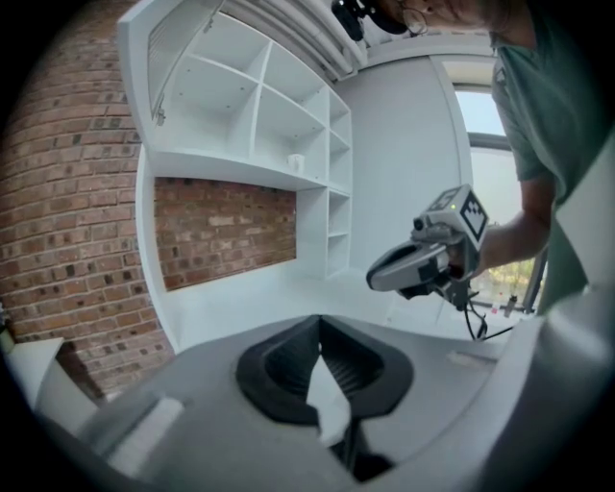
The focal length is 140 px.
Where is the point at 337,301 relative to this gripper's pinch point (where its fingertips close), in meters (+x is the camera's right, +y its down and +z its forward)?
(0.096, 0.195, 0.501)

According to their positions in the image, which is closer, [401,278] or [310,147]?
[401,278]

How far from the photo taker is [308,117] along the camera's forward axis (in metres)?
0.551

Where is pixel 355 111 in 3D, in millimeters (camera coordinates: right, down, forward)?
(381, -1241, 1048)

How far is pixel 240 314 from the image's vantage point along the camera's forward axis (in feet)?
1.535

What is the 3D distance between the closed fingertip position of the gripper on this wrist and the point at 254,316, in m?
0.470

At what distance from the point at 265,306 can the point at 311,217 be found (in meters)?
0.500

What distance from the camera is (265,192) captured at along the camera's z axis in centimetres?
76.7

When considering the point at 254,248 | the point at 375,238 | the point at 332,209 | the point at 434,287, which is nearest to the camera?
the point at 434,287

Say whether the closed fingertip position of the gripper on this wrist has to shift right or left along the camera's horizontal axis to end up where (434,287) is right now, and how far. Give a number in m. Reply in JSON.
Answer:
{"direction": "right", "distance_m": 0.174}

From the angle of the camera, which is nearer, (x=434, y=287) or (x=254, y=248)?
(x=434, y=287)

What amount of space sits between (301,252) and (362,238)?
615 mm

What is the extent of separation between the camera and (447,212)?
146 millimetres

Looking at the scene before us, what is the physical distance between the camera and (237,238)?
677 millimetres

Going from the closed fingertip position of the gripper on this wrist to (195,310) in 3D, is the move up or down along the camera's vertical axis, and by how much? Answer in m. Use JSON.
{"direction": "down", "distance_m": 0.196}

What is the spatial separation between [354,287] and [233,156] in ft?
2.487

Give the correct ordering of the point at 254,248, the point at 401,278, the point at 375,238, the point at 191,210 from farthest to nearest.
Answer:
the point at 375,238, the point at 254,248, the point at 191,210, the point at 401,278

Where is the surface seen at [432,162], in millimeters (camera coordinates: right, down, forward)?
(866, -600, 802)

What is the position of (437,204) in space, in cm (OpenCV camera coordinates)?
(19.2, -6.3, 18.2)

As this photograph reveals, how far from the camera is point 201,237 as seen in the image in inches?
21.20

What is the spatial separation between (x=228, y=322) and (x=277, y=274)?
15.33 inches

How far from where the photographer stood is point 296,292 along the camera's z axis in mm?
657

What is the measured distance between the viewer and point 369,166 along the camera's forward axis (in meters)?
1.088

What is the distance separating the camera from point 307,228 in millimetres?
814

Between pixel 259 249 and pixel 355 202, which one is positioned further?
pixel 355 202

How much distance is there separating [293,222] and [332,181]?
395 millimetres

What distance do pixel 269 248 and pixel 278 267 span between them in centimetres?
13.1
